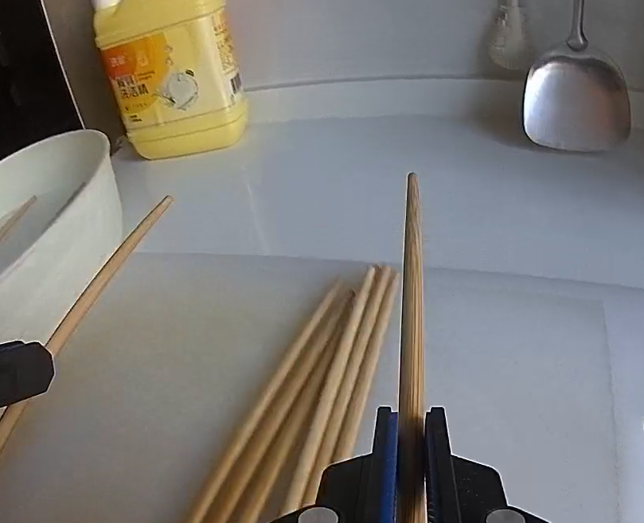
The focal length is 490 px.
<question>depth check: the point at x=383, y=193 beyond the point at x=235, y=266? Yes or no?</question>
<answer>yes</answer>
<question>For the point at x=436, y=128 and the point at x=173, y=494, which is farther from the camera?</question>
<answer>the point at x=436, y=128</answer>
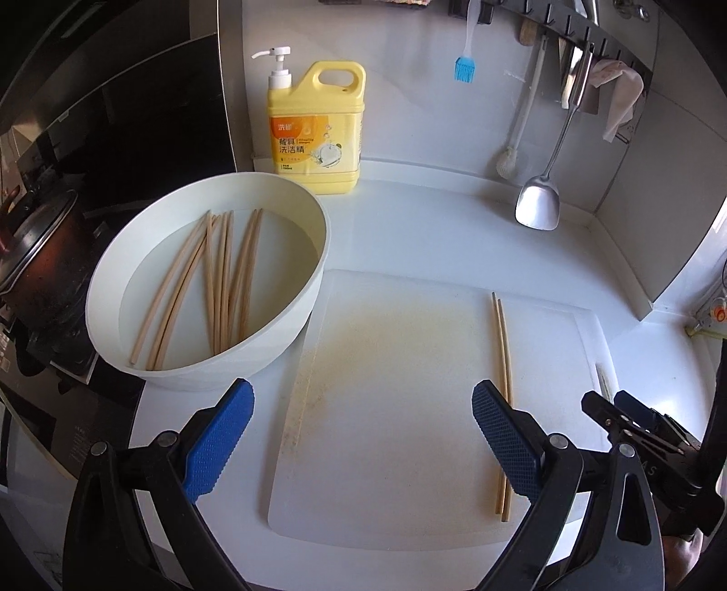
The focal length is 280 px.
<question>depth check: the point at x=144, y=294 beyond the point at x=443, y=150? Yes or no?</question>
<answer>no</answer>
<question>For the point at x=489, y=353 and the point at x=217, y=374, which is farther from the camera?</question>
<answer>the point at x=489, y=353</answer>
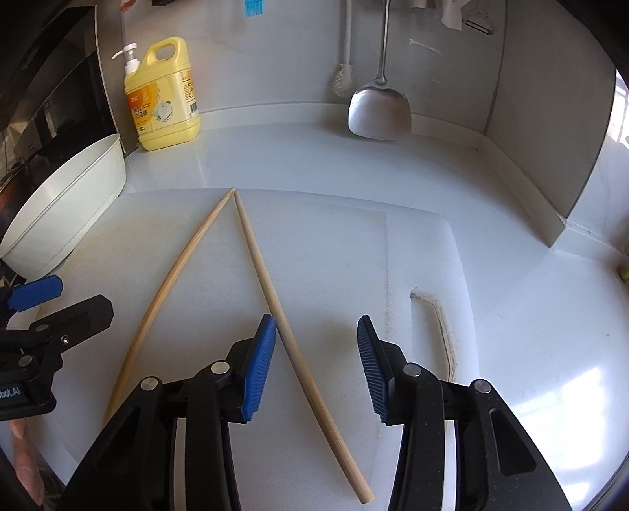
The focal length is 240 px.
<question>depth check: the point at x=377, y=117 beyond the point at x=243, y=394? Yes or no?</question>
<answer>yes</answer>
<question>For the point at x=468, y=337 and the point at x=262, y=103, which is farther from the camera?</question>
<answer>the point at x=262, y=103</answer>
